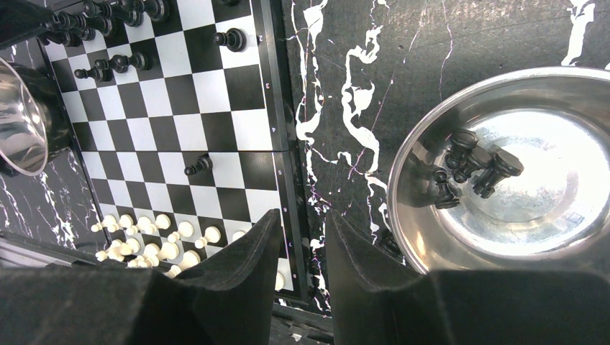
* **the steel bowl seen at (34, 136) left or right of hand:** left
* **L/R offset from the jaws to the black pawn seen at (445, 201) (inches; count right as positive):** 4
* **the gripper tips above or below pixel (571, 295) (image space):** above
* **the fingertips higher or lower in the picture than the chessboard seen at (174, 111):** lower
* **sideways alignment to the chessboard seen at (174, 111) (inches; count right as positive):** -4
